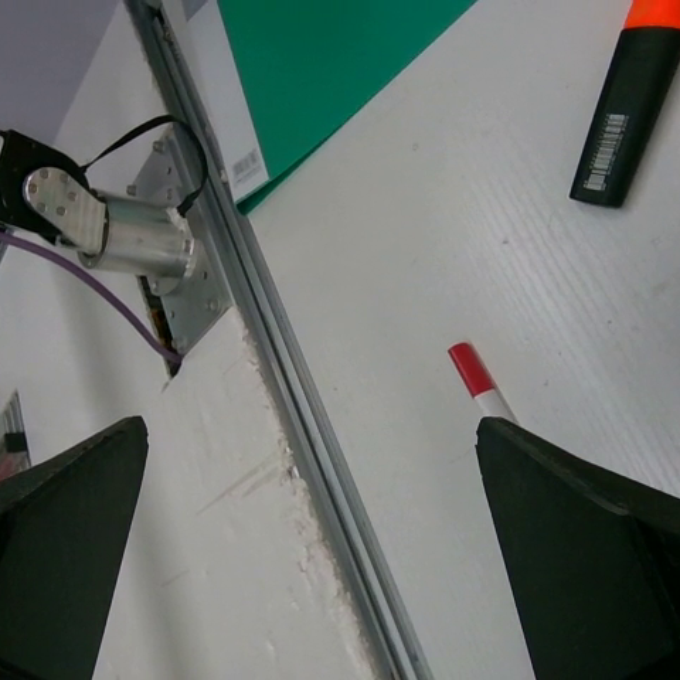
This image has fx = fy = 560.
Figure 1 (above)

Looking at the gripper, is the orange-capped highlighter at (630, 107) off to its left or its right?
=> right
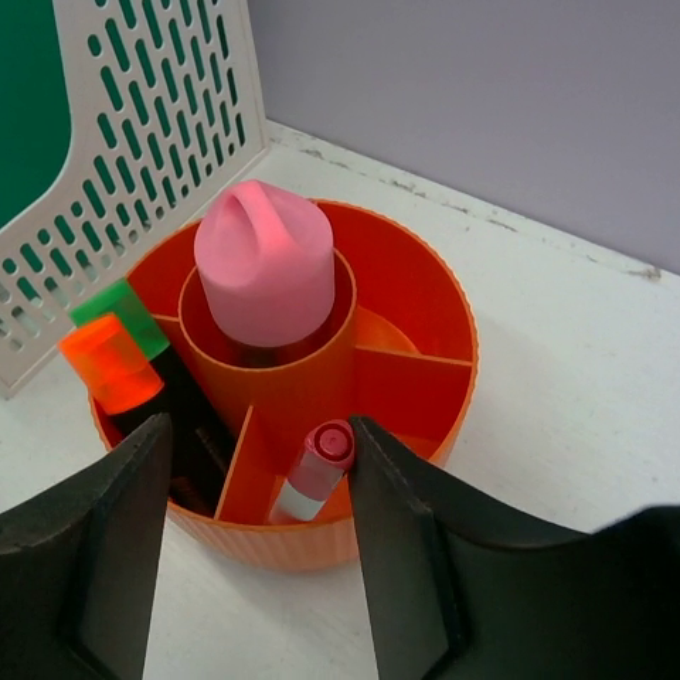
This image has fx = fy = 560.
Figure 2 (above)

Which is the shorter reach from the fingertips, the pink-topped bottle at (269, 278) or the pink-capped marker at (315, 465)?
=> pink-capped marker
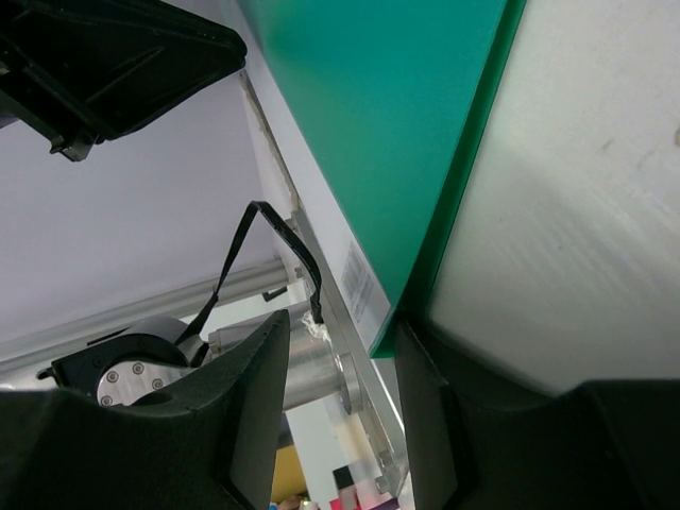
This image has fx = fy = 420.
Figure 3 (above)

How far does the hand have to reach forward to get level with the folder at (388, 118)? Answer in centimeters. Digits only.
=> 1.5
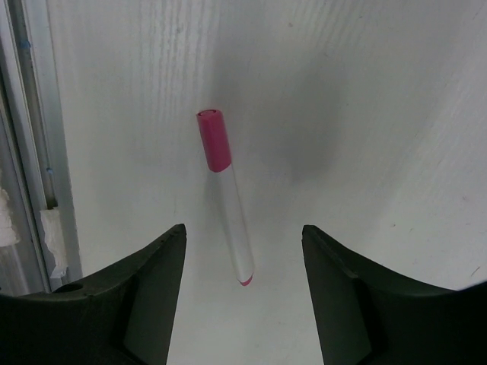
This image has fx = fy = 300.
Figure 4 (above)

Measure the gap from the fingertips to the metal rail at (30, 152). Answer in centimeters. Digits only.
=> 12.9
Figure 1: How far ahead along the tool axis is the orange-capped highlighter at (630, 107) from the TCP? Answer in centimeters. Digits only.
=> 14.9
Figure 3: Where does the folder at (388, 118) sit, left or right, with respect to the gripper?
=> right
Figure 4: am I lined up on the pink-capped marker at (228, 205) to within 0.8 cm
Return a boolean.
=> false
